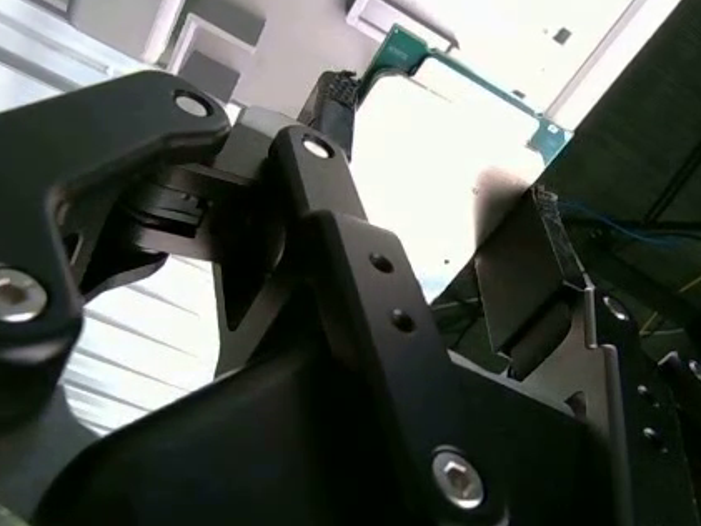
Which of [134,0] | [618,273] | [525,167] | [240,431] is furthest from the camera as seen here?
[618,273]

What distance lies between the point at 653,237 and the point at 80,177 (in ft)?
4.628

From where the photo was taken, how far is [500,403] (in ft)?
0.302

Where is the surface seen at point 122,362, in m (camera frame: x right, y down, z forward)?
(-0.170, 0.074, 0.500)

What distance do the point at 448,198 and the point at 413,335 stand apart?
77mm

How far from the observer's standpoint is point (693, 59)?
115.4cm

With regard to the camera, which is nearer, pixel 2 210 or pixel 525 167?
pixel 2 210

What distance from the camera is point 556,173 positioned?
51.04 inches

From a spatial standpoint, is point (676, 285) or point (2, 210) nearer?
point (2, 210)

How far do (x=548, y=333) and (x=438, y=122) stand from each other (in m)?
0.051

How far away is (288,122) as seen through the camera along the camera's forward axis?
0.427ft

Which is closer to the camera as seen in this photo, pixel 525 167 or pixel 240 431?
pixel 240 431

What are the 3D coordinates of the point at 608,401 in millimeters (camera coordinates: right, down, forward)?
(38, 20, 94)

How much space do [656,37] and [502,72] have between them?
941mm

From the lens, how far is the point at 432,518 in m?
0.062

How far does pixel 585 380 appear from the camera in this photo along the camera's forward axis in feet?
0.342

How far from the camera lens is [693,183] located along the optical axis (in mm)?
1297

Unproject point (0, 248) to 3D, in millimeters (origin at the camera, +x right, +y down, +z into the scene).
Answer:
(-35, -1, 68)

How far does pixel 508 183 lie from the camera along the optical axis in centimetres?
15.2

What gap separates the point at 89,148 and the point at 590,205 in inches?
53.38

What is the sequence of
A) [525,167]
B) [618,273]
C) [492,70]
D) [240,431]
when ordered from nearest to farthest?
[240,431] < [525,167] < [492,70] < [618,273]

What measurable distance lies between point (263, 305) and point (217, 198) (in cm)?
1.9

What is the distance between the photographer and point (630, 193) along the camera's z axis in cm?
131.5
